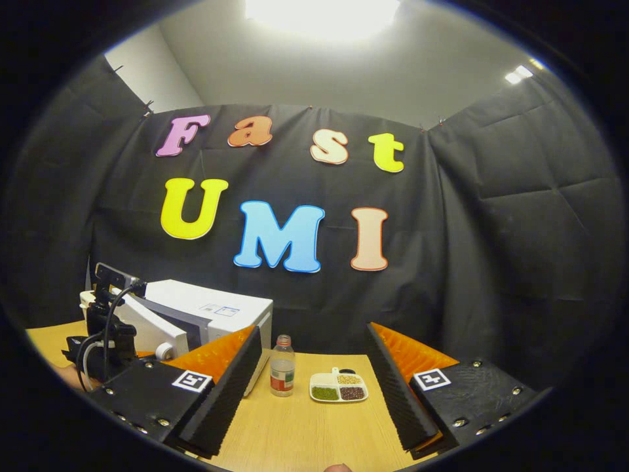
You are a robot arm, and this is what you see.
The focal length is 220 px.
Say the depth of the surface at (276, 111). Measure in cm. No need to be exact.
103 centimetres, roughly.
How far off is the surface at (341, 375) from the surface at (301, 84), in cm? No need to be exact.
~300 centimetres
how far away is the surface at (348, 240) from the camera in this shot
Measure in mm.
The depth is 894 millimetres.
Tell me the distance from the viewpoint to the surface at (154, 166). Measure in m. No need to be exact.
Roughly 0.88 metres from the viewpoint.
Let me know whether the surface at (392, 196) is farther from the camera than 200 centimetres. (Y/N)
N
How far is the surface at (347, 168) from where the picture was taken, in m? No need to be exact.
0.96 metres from the camera.
